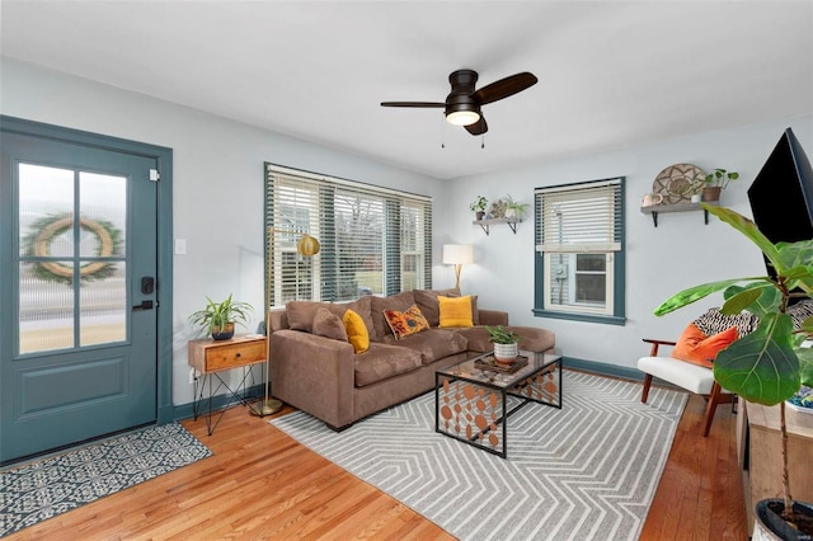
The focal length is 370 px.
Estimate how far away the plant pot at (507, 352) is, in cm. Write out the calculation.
Opposite edges: (493, 352), (519, 352)
Physical span ~ 20.1 cm
Span in the image = 519 - 493 = 26 px
Depth = focal length * physical span / span in the image = 370 * 20.1 / 26 = 286.0 cm
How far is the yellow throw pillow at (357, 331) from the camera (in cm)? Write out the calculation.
Opposite edges: (350, 309), (362, 353)
Physical span ~ 40.7 cm
Span in the image = sqrt((362 - 350)**2 + (353 - 309)**2) = 46 px
Depth = focal length * physical span / span in the image = 370 * 40.7 / 46 = 327.4 cm
